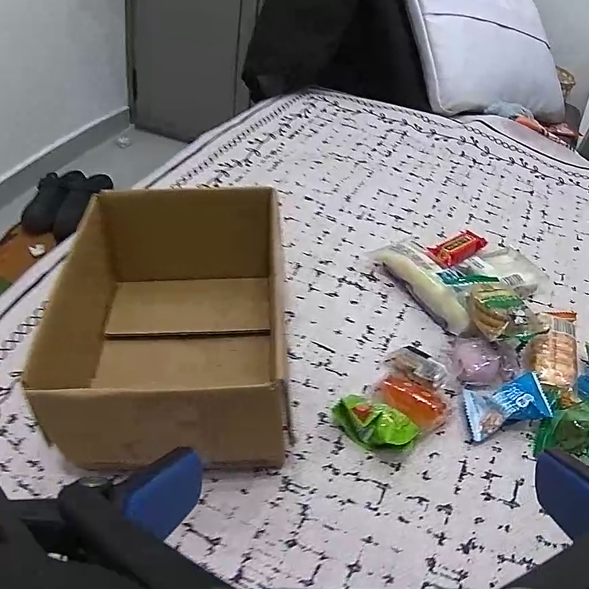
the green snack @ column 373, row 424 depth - 0.34 m
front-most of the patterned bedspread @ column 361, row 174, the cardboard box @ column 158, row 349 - the cardboard box
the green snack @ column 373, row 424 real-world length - 0.06 m
